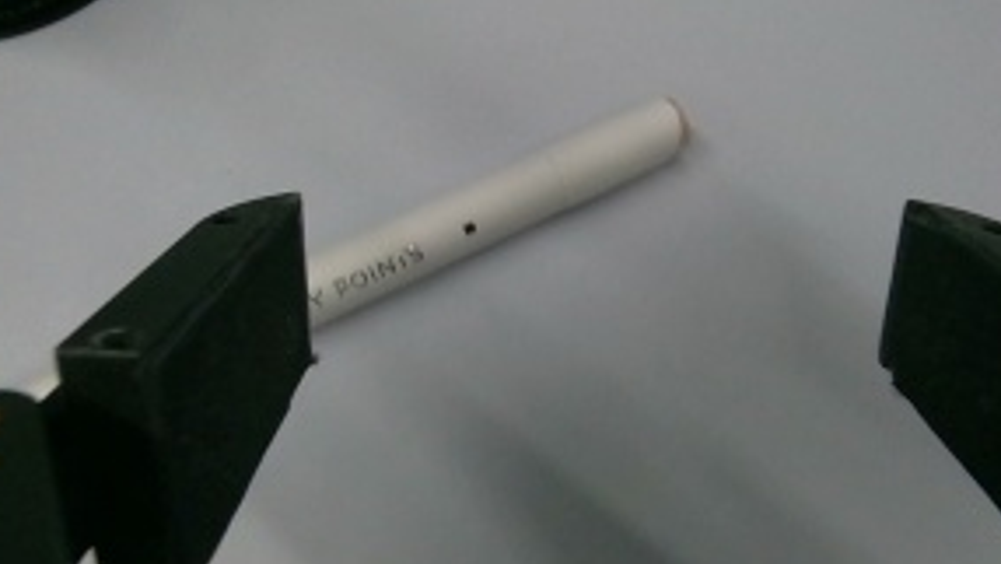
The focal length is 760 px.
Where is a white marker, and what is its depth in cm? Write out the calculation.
Pixel: (621, 148)
Edge pixels: (480, 182), (505, 236)
Span in pixels = √((505 - 480)² + (236 - 182)²) = 60 px
Actual span ≈ 1.1 cm
Distance from the camera = focal length · actual span / span in pixels = 760 · 1.1 / 60 = 13.9 cm
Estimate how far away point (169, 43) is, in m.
0.173
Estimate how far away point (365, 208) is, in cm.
15.5
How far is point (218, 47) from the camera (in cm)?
17.3
